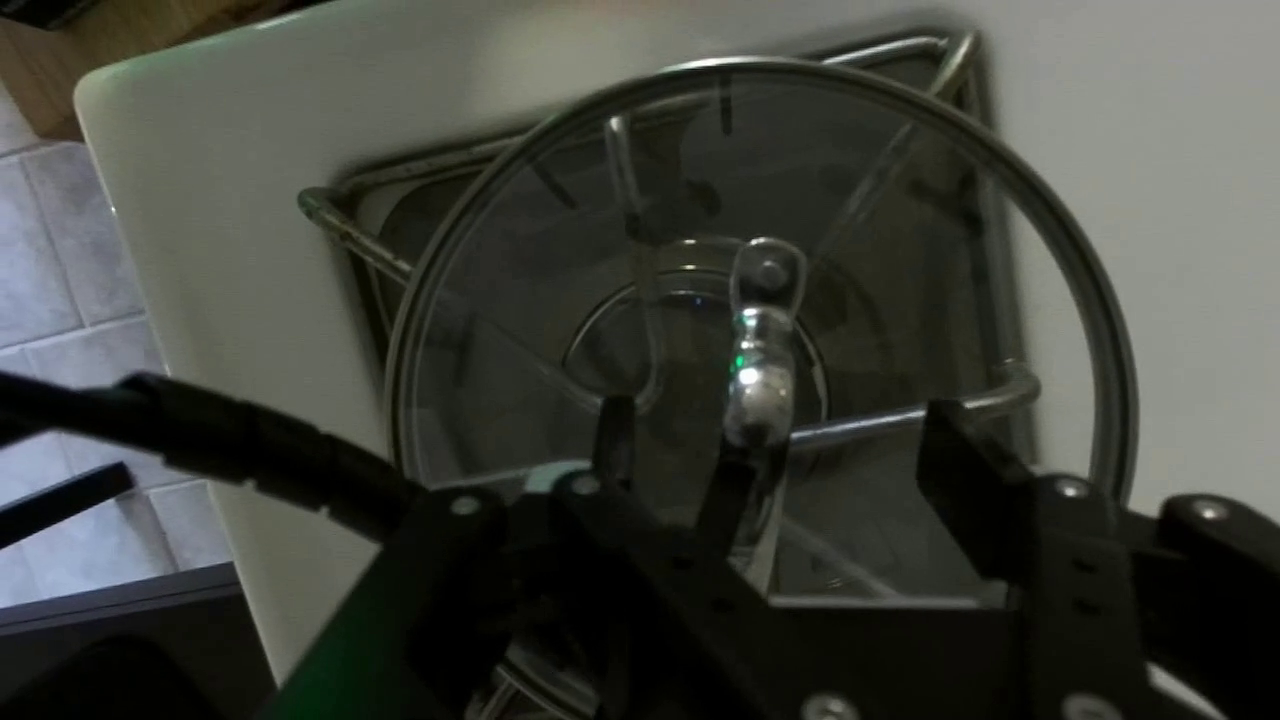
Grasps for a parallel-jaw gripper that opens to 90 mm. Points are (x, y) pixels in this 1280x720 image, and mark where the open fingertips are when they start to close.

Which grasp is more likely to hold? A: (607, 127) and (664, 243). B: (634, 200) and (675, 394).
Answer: A

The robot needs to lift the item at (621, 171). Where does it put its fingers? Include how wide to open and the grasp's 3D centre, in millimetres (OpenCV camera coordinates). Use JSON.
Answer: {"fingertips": [[589, 192], [677, 178]], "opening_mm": 28, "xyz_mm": [-3, -56, 232]}

